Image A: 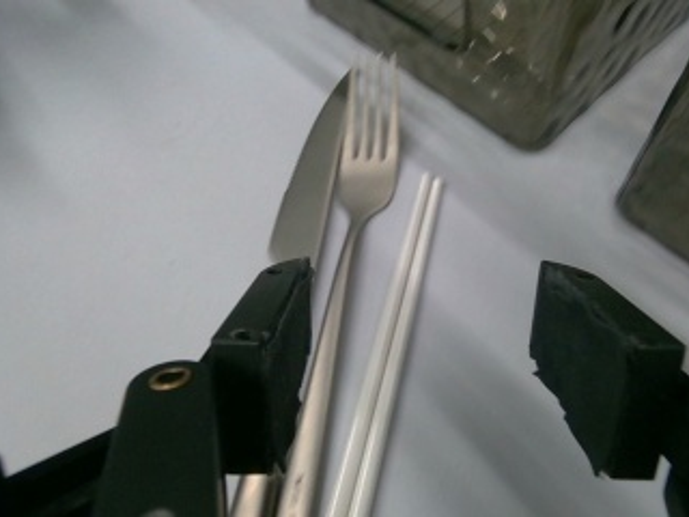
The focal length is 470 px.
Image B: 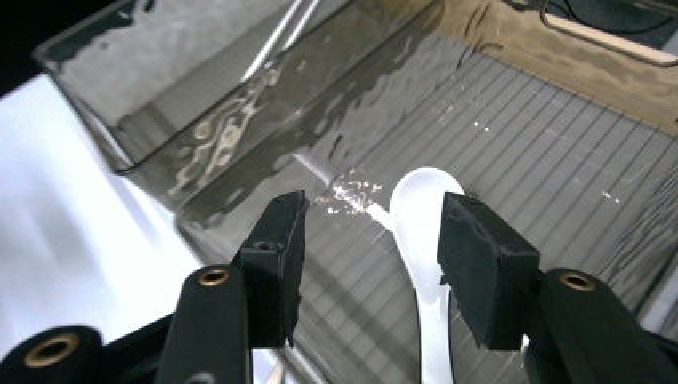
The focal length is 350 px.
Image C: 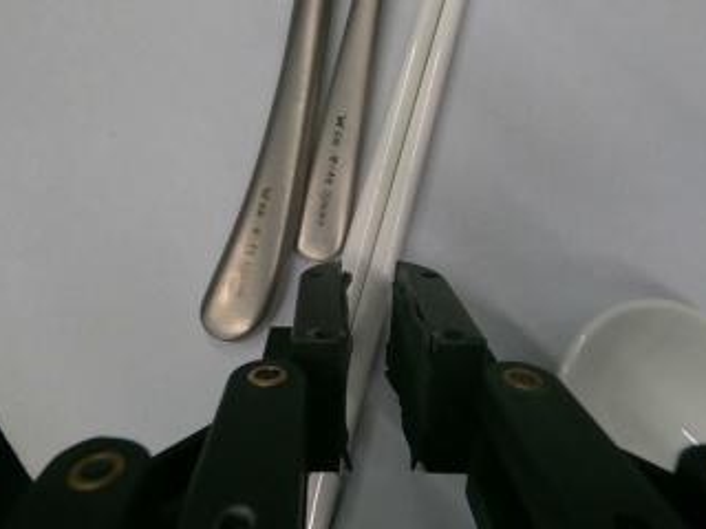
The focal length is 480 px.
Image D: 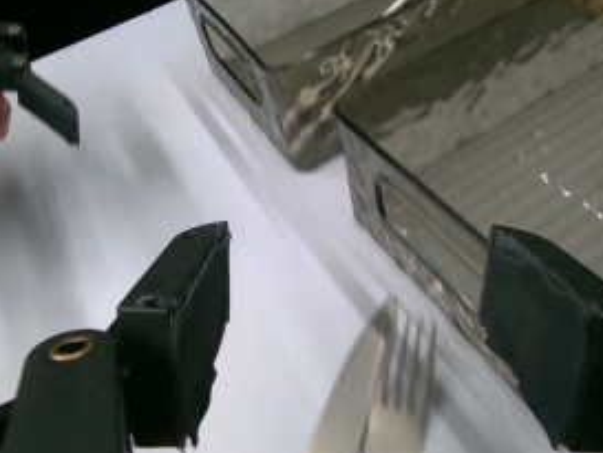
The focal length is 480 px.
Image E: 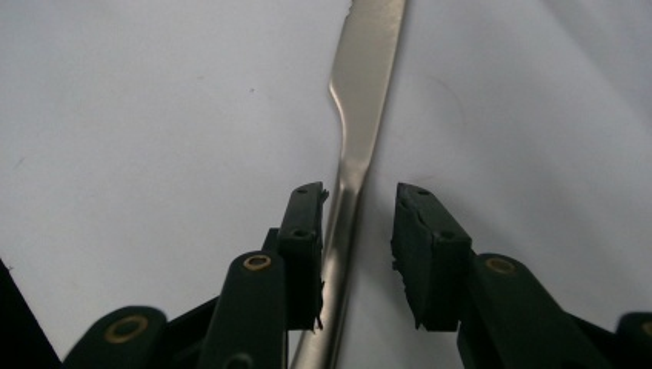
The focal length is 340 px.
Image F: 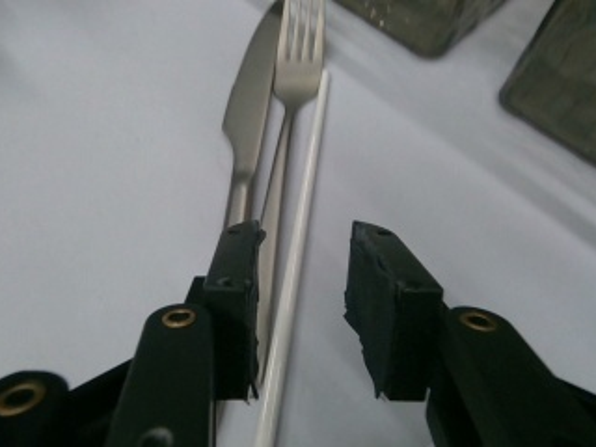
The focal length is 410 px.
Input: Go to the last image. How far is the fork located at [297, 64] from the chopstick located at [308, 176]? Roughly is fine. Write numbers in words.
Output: Sixty-five millimetres.
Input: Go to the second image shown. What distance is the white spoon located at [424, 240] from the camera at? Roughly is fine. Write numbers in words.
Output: One hundred eighty-nine millimetres.
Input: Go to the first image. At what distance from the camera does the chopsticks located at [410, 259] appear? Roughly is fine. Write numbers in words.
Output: One hundred seventy-two millimetres.
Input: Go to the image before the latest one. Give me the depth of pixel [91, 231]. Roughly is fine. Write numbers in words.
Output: One hundred thirty-eight millimetres.
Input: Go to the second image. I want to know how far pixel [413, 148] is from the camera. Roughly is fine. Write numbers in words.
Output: Two hundred thirty-nine millimetres.
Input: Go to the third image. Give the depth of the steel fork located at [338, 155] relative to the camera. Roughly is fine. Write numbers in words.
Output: One hundred twenty-seven millimetres.
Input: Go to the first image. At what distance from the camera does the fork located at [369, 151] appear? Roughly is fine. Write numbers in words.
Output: One hundred ninety-six millimetres.
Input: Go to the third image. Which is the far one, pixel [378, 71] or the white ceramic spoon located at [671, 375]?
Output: Pixel [378, 71].
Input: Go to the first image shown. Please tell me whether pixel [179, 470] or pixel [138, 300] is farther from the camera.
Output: Pixel [138, 300].
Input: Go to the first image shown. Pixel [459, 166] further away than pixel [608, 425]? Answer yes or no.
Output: Yes.
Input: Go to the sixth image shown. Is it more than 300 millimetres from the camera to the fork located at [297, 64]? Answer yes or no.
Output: No.
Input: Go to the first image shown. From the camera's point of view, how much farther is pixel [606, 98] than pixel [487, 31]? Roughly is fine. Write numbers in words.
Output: Thirty-three millimetres.
